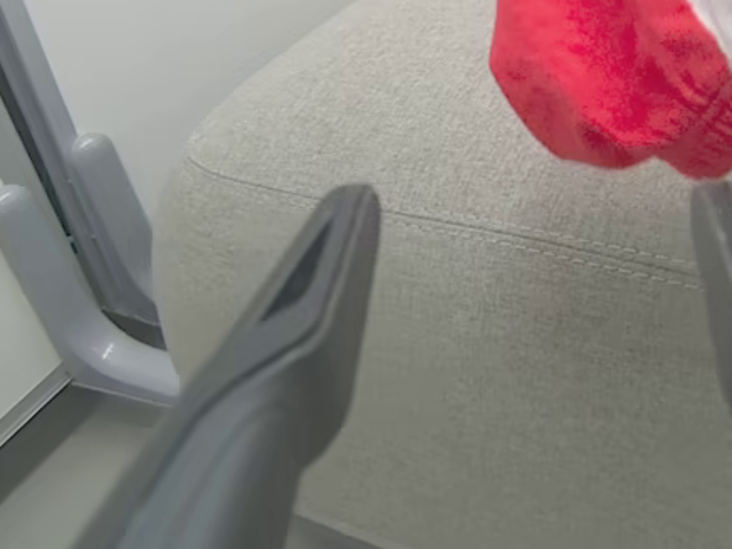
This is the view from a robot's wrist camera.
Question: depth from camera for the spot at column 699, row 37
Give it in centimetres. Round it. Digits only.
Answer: 15

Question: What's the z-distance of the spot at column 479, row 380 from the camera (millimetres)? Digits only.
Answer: 371

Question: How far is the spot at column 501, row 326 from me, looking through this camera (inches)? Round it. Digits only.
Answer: 14

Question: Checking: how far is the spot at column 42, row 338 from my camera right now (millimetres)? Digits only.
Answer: 763

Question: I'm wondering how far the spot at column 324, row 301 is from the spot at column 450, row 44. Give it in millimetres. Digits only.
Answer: 388

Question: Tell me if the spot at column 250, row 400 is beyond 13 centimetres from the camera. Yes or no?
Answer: no

